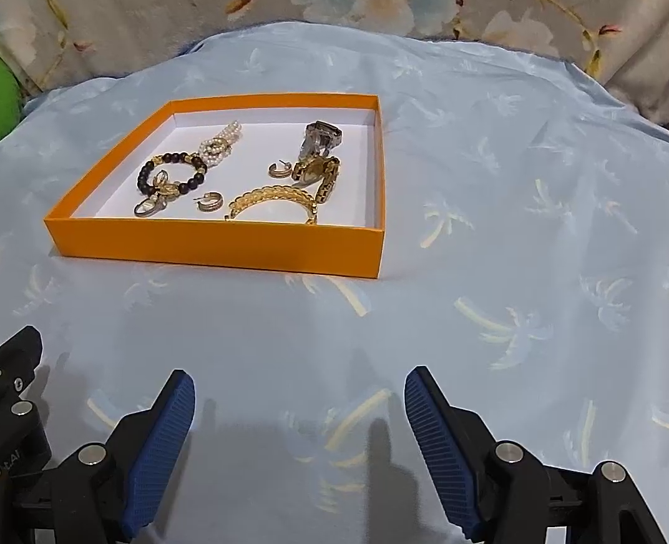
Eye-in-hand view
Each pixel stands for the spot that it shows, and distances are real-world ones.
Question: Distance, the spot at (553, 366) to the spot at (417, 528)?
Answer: 98 millimeters

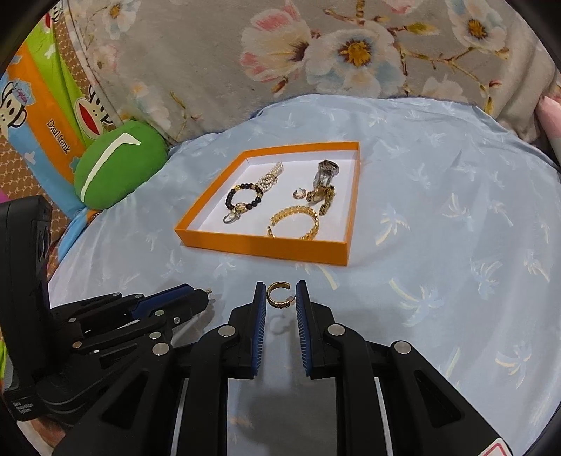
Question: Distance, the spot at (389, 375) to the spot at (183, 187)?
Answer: 442 millimeters

